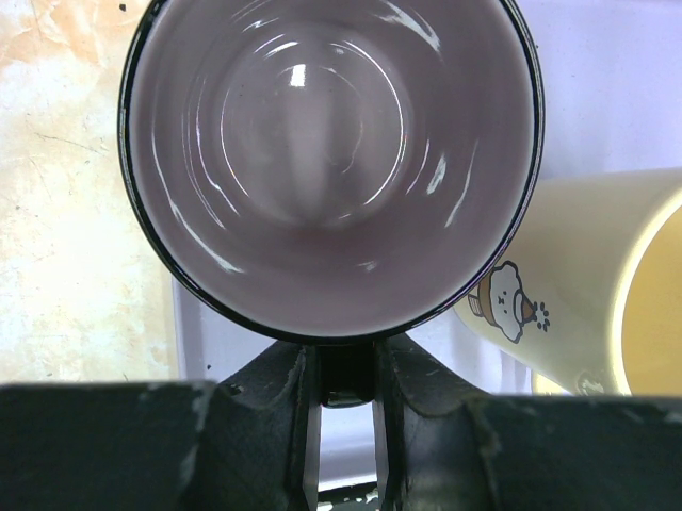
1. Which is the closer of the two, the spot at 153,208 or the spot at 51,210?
spot at 153,208
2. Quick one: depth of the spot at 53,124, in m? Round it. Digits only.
0.15
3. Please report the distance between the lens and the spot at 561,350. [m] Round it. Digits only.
0.12
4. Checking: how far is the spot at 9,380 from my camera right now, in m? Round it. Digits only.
0.16
